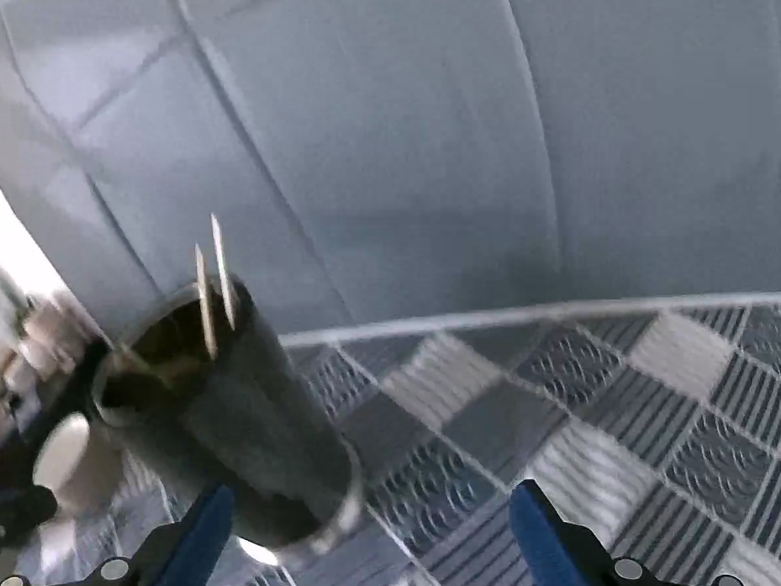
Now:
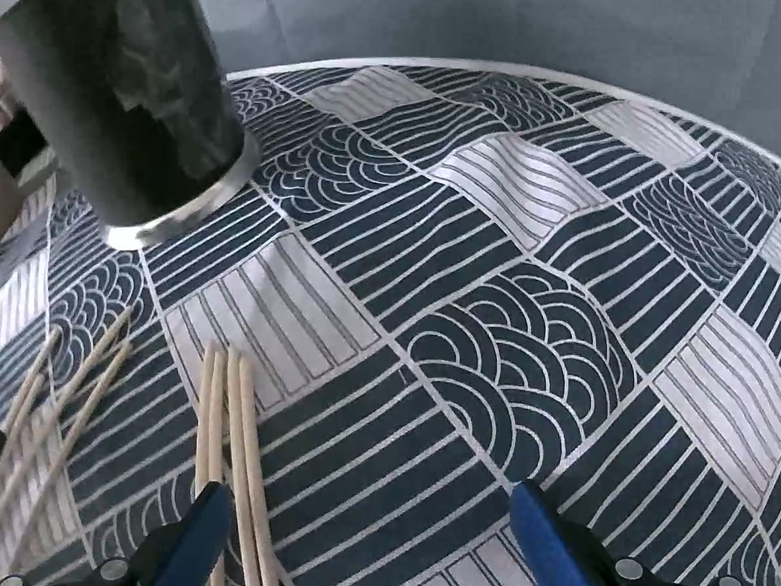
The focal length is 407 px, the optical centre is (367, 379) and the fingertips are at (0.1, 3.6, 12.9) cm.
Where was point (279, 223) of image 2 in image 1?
[409, 564]
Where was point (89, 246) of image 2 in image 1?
[231, 555]
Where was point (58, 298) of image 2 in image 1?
out of view
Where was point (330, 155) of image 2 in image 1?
[429, 477]
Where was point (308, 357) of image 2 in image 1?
out of view
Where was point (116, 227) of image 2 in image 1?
[255, 544]
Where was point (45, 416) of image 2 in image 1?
out of view
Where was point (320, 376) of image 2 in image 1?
out of view
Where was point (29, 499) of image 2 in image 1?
out of view
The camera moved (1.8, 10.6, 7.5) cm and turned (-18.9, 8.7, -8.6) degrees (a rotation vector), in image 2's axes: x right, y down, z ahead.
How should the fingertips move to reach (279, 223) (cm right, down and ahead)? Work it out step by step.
In image 1: (409, 564)
Lens distortion: too large to triangulate
Depth by eye ≈ 18.5 cm
Right of the camera ≈ -4.3 cm
Down from the camera ≈ -7.6 cm
From the fingertips = (right, down, depth) - fingertips = (-4.3, -7.6, 18.5) - (0.1, 3.6, 12.9) = (-4.4, -11.2, 5.6) cm
If I closed now, would that point be between the fingertips? no
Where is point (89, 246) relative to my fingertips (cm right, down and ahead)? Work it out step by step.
In image 1: (231, 555)
Lens distortion: too large to triangulate
Depth by eye ≈ 21.0 cm
Right of the camera ≈ -18.1 cm
Down from the camera ≈ -8.7 cm
From the fingertips = (right, down, depth) - fingertips = (-18.1, -8.7, 21.0) - (0.1, 3.6, 12.9) = (-18.2, -12.3, 8.1) cm
If I closed now, would that point be between the fingertips? no
